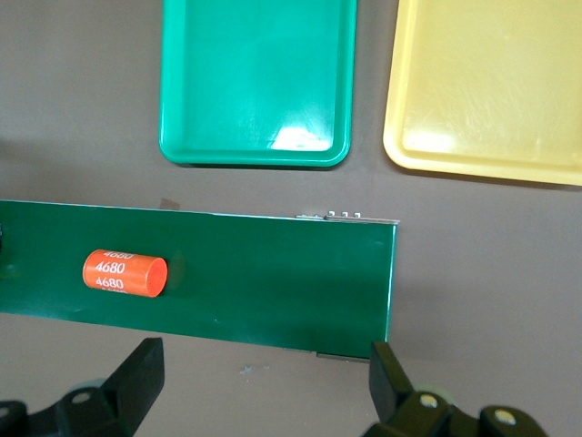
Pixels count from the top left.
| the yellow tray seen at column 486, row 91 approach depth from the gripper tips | 278 mm |
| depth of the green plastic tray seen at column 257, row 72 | 468 mm |
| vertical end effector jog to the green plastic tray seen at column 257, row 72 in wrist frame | up 220 mm |
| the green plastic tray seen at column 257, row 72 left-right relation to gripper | left |
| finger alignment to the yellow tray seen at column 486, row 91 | right 246 mm / up 184 mm |
